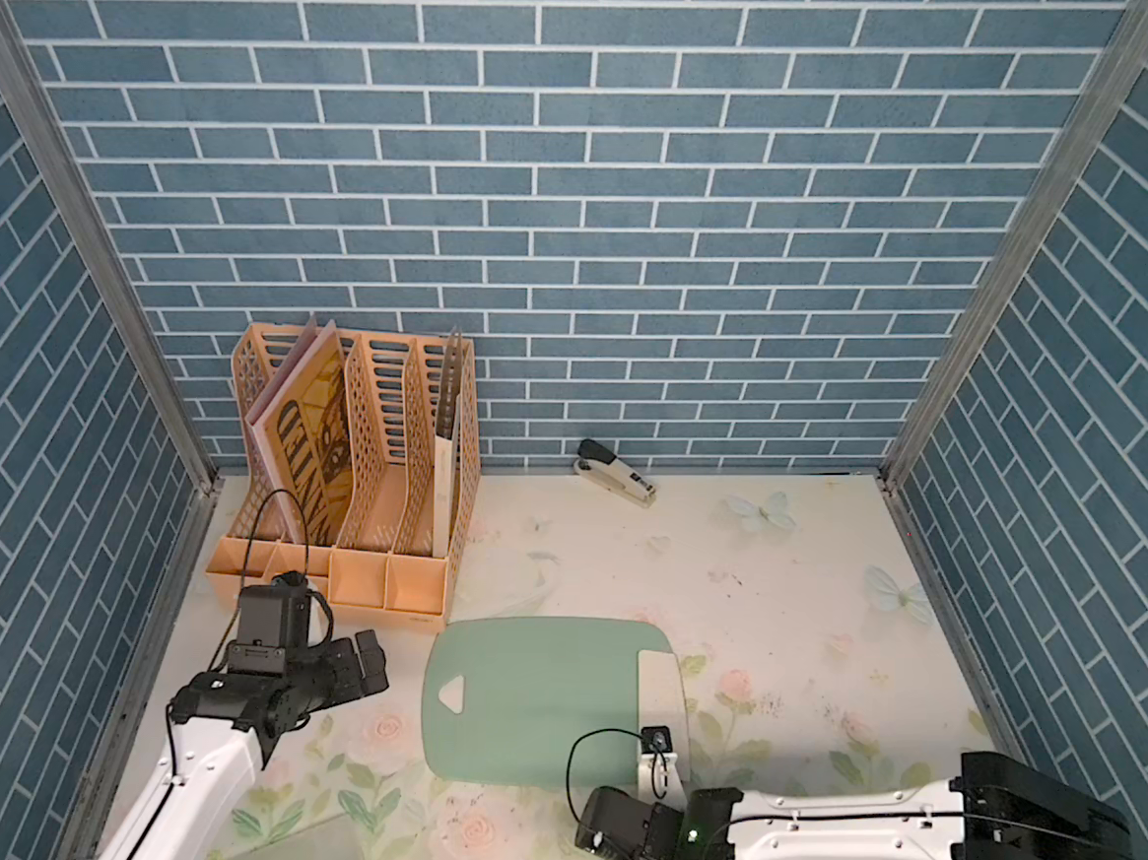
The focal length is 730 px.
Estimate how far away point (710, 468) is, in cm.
128.4
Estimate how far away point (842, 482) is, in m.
1.241
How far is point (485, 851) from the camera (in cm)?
84.5
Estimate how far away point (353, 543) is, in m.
1.098
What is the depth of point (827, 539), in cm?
115.7
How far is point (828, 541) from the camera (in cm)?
115.7
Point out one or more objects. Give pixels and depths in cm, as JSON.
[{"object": "green cutting board", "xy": [551, 702], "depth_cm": 94.9}, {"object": "white black stapler", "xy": [592, 461], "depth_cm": 120.9}, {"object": "white folder in organizer", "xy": [444, 455], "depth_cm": 86.1}, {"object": "peach plastic file organizer", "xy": [413, 482], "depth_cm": 107.1}, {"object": "brown printed magazine", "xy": [299, 427], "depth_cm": 95.2}]
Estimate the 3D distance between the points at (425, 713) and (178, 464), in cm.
62.5
